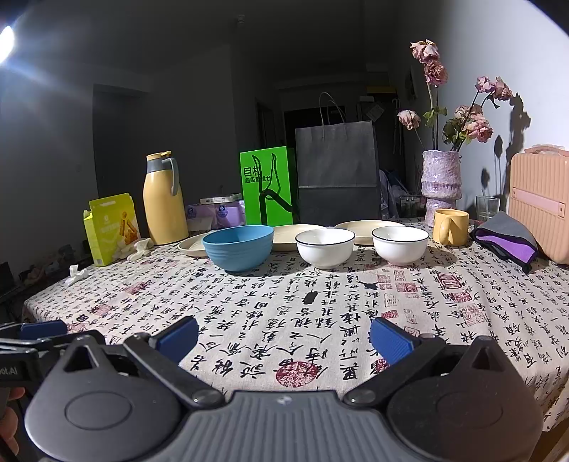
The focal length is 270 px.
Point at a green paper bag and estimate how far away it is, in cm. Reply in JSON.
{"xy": [267, 170], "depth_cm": 86.1}
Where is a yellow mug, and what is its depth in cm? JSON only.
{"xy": [451, 223], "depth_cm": 54.3}
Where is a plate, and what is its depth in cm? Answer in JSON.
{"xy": [362, 228], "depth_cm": 75.1}
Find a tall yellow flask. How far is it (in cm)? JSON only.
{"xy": [164, 210], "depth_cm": 81.2}
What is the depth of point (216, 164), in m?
3.094
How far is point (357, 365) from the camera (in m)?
0.247
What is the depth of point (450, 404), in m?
0.045
